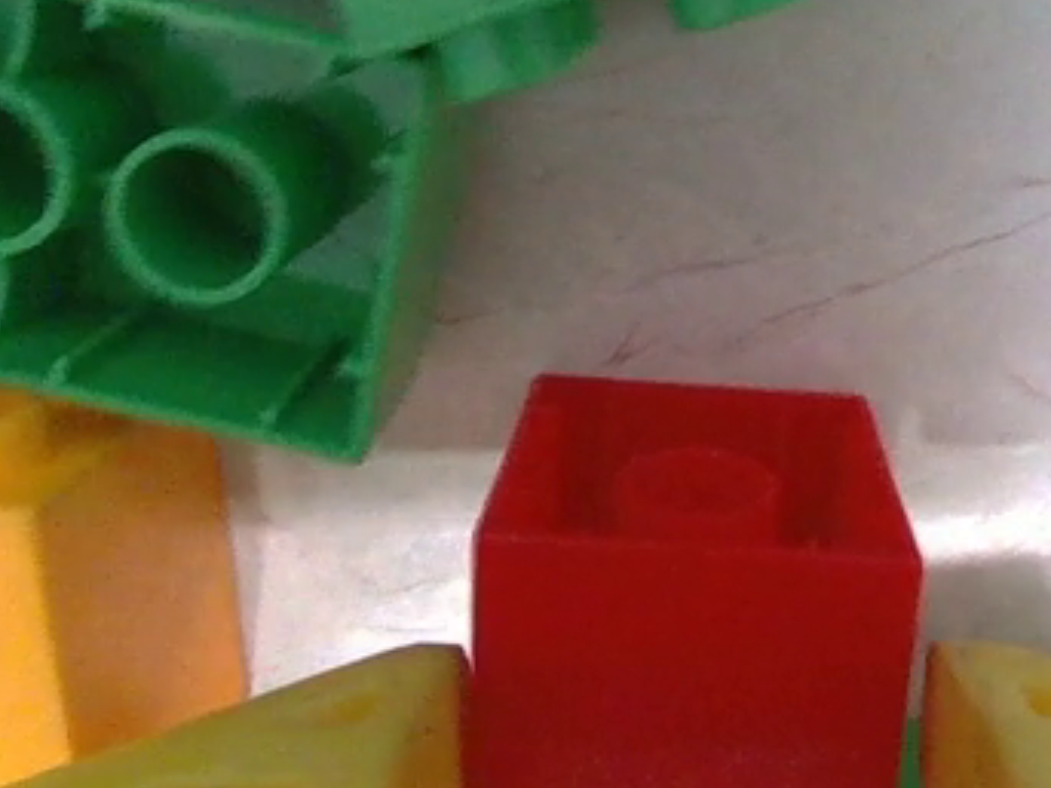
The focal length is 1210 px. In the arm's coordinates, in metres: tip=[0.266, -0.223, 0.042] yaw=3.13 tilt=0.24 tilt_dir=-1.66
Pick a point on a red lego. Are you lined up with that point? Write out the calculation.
Red lego: pixel (694, 553)
Spot straight below the gripper: (697, 707)
Offset right in the picture: about 0.000 m
Offset up in the picture: about 0.015 m
Picture right, in the arm's axes = (cos(yaw), sin(yaw)) = (cos(3.13), sin(3.13)) = (-1.000, 0.012)
Picture up, in the arm's axes = (-sin(yaw), cos(yaw)) = (-0.012, -1.000)
Move = offset right * picture right + offset up * picture up = 0.000 * (-1.000, 0.012) + 0.015 * (-0.012, -1.000) = (0.000, -0.015) m
Goal = tip + move = (0.266, -0.223) + (0.000, -0.015) = (0.266, -0.238) m
Length of the move = sqrt(0.000^2 + (-0.015)^2) = 0.015 m
Lined up (within 0.02 m)? 0.015 < 0.02, so yes
